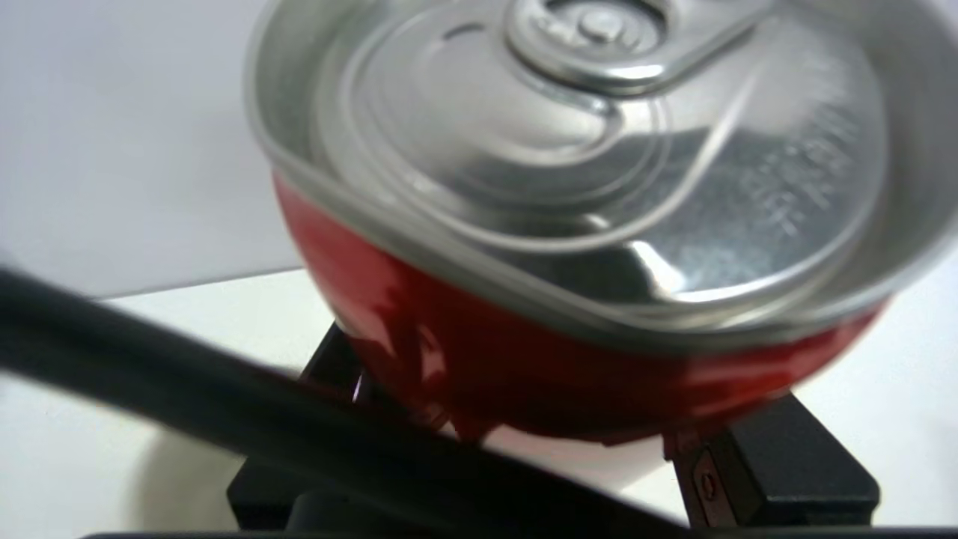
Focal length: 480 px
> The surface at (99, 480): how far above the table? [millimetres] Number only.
0
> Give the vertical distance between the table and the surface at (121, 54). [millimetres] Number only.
200
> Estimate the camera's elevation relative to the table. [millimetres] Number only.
308
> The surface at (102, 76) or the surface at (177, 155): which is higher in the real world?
surface at (102, 76)
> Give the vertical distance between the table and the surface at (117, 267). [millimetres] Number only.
35
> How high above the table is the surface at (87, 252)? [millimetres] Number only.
55
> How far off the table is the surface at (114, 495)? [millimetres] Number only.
0
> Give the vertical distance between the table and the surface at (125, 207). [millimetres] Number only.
92
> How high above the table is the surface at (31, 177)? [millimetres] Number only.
127
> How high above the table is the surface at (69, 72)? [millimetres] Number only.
193
